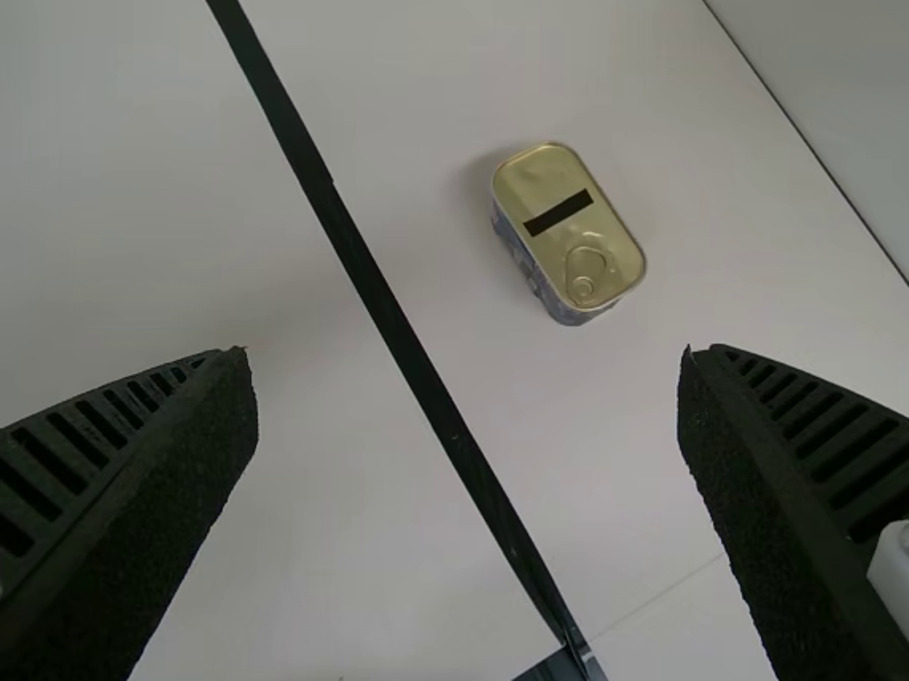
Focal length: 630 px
> Along whichever side is longest, how long is the tin?
10.2 cm
> How far are the tin at column 578, row 256 and the black strip at column 570, row 206 from each other?
3.1 cm
> Let's figure out how wide the tin is.
6.3 cm
